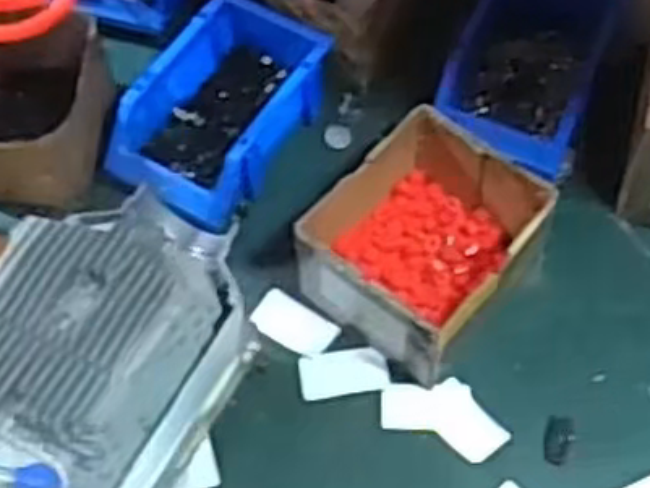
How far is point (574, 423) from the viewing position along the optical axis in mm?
802

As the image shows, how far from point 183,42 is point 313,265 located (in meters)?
0.226

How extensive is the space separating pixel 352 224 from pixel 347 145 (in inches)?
4.26

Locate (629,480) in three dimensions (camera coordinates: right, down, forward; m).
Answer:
(0.219, 0.170, 0.782)

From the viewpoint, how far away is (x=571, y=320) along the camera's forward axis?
2.767ft

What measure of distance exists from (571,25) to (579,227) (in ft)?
0.645

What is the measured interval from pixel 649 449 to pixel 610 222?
0.185m

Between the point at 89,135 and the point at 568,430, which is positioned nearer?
the point at 568,430

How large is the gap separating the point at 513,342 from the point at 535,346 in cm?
1.8

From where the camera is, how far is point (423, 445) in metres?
0.800

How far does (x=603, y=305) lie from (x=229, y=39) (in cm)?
39.3

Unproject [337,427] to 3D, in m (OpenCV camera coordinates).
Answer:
(0.010, 0.136, 0.815)

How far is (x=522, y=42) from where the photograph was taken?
3.167 ft

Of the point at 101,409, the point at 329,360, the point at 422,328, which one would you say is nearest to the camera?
the point at 101,409

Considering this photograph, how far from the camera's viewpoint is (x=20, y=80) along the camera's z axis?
3.166 ft

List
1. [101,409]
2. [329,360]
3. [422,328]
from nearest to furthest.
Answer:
[101,409]
[422,328]
[329,360]

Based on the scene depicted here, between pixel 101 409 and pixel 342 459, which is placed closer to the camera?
pixel 101 409

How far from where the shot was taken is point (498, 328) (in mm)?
834

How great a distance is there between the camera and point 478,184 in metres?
0.828

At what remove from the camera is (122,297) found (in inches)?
25.88

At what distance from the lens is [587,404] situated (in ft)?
2.667

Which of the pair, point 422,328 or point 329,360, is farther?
point 329,360

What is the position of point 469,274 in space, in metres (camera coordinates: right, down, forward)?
(0.112, 0.024, 0.845)
